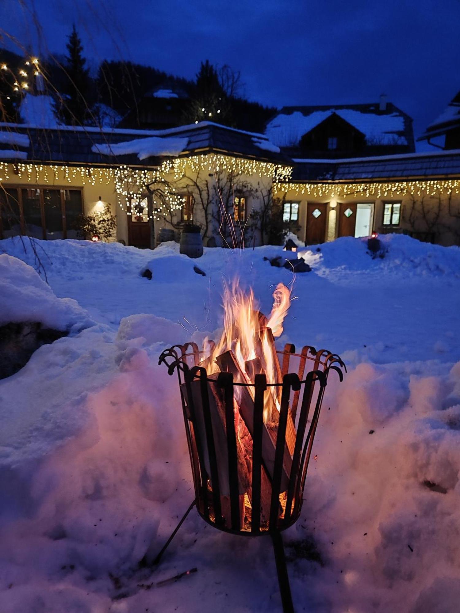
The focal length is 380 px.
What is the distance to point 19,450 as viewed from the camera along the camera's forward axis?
6.63 ft

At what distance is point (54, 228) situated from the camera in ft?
49.5

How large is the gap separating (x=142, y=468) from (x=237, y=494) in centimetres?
82

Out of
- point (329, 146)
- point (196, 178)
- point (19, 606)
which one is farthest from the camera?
point (329, 146)

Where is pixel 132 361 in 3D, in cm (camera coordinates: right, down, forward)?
(-67, 38, 265)

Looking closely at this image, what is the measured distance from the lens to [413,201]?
17125mm

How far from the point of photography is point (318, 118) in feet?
80.0

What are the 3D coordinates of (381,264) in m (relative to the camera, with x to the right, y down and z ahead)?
(4.70, -1.29, 11.85)

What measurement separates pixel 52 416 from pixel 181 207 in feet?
44.4

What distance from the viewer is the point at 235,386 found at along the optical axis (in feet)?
5.94

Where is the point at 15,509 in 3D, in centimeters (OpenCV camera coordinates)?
(-103, 98, 184)

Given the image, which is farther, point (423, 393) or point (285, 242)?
point (285, 242)

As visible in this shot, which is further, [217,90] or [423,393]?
[217,90]

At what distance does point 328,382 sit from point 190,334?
4.93 ft

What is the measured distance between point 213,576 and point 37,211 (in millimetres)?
15861

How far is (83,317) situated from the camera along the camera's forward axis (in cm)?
385

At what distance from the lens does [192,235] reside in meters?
11.6

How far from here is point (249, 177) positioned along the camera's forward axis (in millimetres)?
15281

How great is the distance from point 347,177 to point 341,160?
1.54m

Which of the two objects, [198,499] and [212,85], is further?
[212,85]

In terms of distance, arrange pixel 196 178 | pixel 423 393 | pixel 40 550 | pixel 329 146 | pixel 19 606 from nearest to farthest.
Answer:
pixel 19 606
pixel 40 550
pixel 423 393
pixel 196 178
pixel 329 146

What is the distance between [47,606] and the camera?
148 centimetres

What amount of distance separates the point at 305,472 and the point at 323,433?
802 mm
